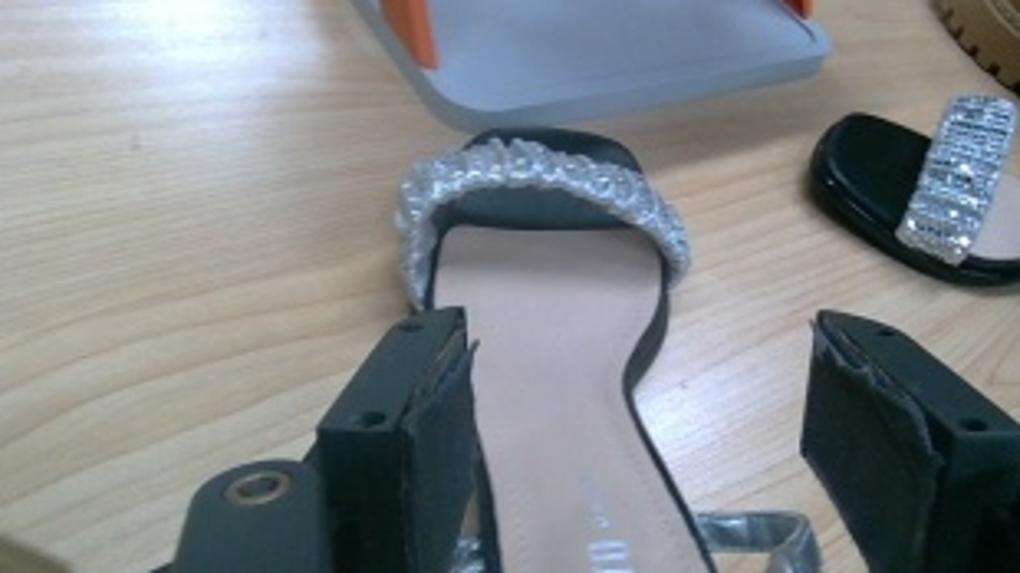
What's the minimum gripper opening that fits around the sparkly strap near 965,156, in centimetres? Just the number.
3.0
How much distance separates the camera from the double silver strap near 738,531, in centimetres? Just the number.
16.8
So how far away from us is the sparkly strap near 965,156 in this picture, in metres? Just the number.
0.309
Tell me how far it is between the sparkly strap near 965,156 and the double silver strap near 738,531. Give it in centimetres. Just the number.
23.2
